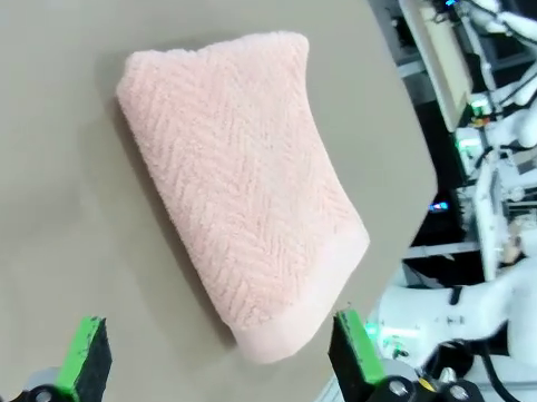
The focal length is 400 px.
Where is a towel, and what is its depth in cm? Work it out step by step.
Pixel: (238, 189)
Edge pixels: (205, 47), (299, 349)
Size in the image = √((299 − 205)² + (349 − 47)²) = 316 px
True size ≈ 24.7 cm
Depth = focal length × true size / size in the image = 400 × 24.7 / 316 = 31.3 cm
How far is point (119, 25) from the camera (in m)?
0.313
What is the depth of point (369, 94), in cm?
63.6
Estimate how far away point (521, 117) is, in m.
1.338
